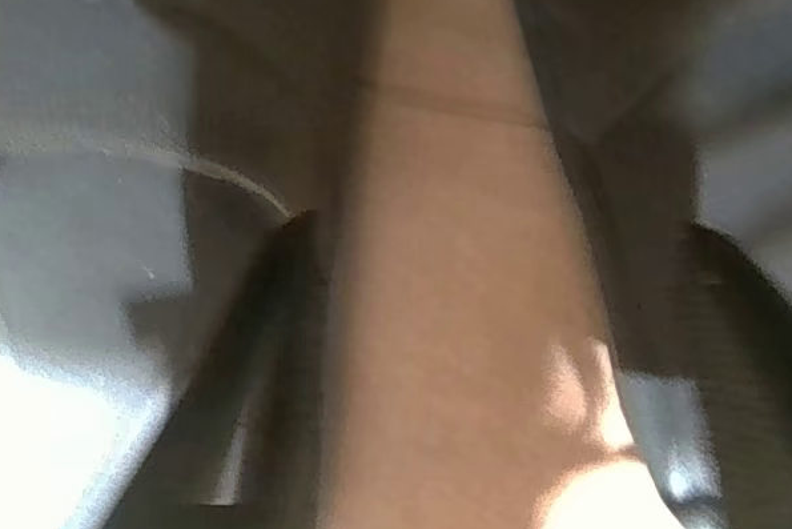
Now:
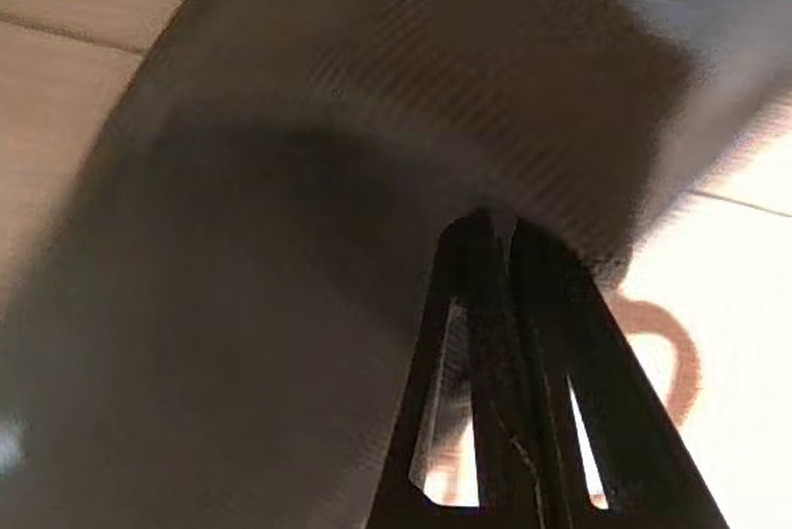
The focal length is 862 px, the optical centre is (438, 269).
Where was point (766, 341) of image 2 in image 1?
out of view
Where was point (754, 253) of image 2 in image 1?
out of view
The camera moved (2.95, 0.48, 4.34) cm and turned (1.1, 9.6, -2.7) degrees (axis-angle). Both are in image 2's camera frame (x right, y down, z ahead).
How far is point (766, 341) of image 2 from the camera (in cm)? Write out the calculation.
Match in image 1: out of view, so can't triangulate
Estimated depth ~ 20.1 cm
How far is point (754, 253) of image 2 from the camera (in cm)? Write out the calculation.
Match in image 1: out of view, so can't triangulate
Estimated depth ~ 19.3 cm
